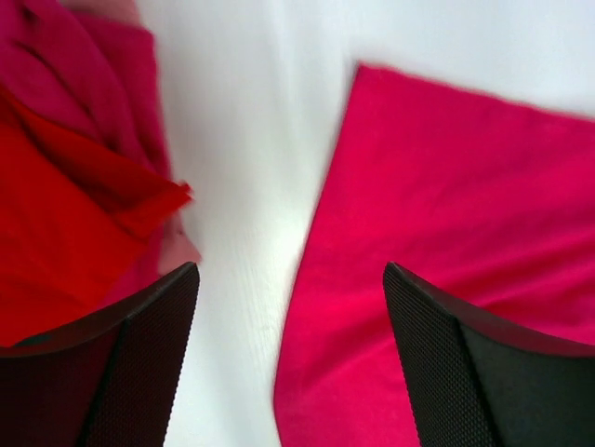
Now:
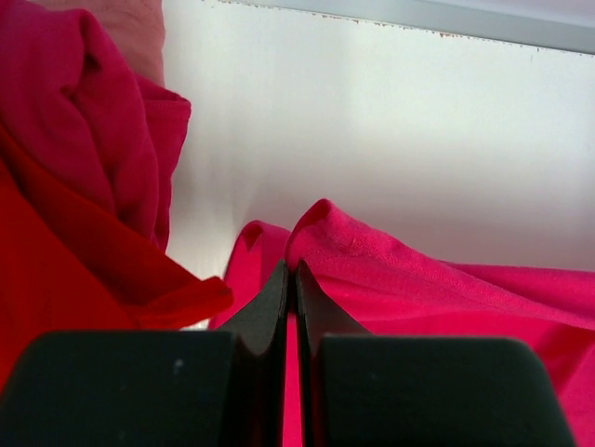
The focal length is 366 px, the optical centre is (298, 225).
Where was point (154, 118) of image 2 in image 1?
[108, 46]
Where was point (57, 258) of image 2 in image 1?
[35, 170]
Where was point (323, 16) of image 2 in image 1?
out of view
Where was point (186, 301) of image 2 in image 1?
[147, 197]
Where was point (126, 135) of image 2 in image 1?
[73, 64]
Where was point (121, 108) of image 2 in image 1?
[59, 40]
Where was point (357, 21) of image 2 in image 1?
out of view
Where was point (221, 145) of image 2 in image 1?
[199, 62]
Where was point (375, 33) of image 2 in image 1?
out of view
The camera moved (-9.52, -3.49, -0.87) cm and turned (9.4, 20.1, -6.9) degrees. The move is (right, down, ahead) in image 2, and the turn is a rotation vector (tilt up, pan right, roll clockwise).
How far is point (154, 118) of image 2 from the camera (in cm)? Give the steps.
In image 1: (108, 46)
Lens distortion: small
Corrected for the turn = (108, 46) rotated by (-9.4, -20.1, 6.9) degrees = (-46, 44)
Shift in x = -46 - 154 = -200 px
Pixels from centre = -46 - 298 = -344 px
Depth = (focal length * move right - pixels from centre * move ahead) / shift = (366 * (-9.52) - (-344) * (-0.87)) / (-200) = (-3484.32 - 299.28) / (-200) = -3783.6 / (-200) = 18.9 cm
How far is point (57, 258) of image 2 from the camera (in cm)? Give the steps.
In image 1: (35, 170)
Lens distortion: small
Corrected for the turn = (35, 170) rotated by (-9.4, -20.1, 6.9) degrees = (-218, 167)
Shift in x = -218 - 57 = -275 px
Pixels from centre = -218 - 298 = -516 px
Depth = (focal length * move right - pixels from centre * move ahead) / shift = (366 * (-9.52) - (-516) * (-0.87)) / (-275) = (-3484.32 - 448.92) / (-275) = -3933.24 / (-275) = 14.3 cm
